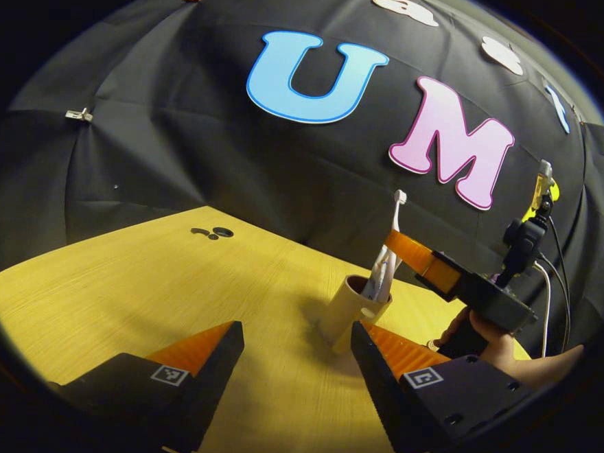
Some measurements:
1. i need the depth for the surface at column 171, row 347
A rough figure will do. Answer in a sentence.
The surface at column 171, row 347 lies at roughly 9cm from the camera.
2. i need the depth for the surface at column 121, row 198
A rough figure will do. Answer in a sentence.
The surface at column 121, row 198 lies at roughly 49cm from the camera.
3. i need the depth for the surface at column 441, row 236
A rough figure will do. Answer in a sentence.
The surface at column 441, row 236 lies at roughly 52cm from the camera.
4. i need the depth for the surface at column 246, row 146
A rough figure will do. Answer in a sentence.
The surface at column 246, row 146 lies at roughly 51cm from the camera.
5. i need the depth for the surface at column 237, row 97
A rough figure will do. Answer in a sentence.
The surface at column 237, row 97 lies at roughly 45cm from the camera.
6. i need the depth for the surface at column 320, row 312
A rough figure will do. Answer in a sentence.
The surface at column 320, row 312 lies at roughly 34cm from the camera.
